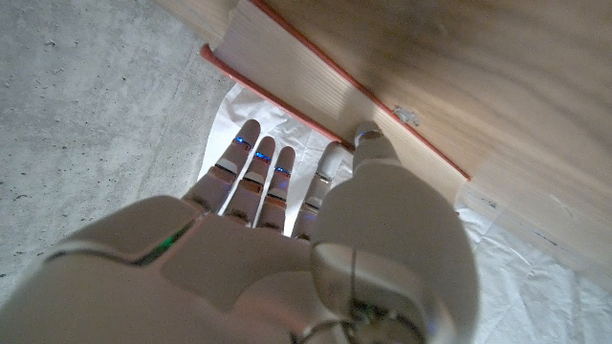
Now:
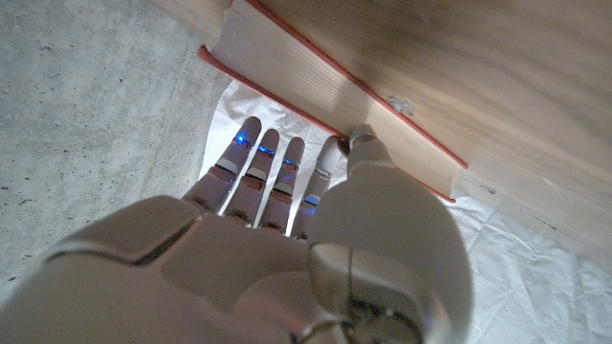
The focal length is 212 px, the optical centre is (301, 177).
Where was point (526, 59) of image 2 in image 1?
[546, 74]
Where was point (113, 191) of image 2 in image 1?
[110, 190]
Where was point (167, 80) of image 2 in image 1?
[170, 81]
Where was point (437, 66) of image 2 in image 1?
[449, 78]
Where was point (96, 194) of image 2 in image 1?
[92, 192]
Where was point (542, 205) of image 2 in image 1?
[545, 221]
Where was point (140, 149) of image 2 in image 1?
[139, 148]
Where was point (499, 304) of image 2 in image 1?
[497, 318]
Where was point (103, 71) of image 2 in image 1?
[107, 69]
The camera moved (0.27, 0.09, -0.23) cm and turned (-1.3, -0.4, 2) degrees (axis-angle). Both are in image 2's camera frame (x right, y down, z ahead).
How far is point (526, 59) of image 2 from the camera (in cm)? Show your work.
In image 1: (546, 74)
Lens distortion: small, but non-square pixels can throw off triangulation
Depth ≈ 5.2 cm
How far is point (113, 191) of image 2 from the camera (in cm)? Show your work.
In image 1: (110, 190)
Lens distortion: small
With the camera's turn undone = (110, 190) rotated by (1.3, 0.4, -2) degrees = (113, 192)
Disparity in y = 192 - 191 = 1 px, too small to triangulate
Depth ≈ 54.4 cm
